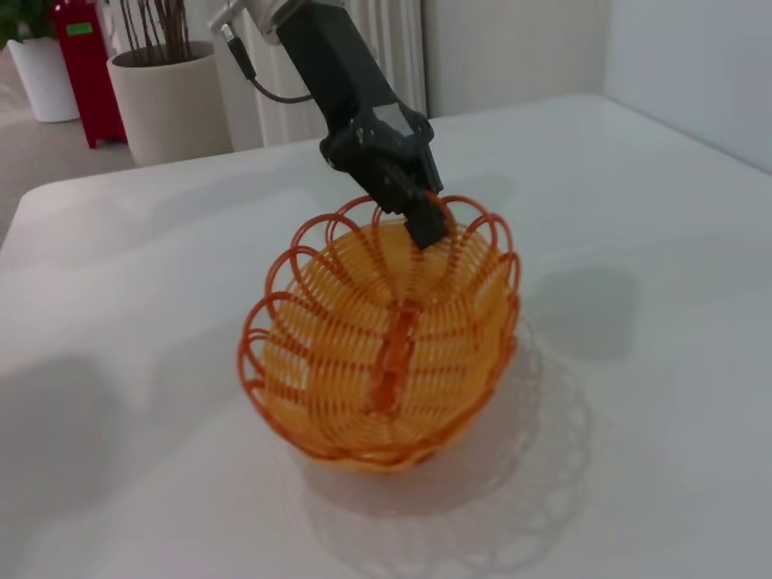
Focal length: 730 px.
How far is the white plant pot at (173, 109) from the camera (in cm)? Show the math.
Real size ≈ 26.4 cm
Edges: (121, 113), (219, 94)
Size in the image = sqrt((219 - 121)^2 + (113 - 94)^2) = 100 px
Distance = focal length * real size / size in the image = 730 * 26.4 / 100 = 192.7 cm
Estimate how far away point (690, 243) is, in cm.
49.4
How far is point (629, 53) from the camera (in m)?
0.73
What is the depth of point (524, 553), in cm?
28.8
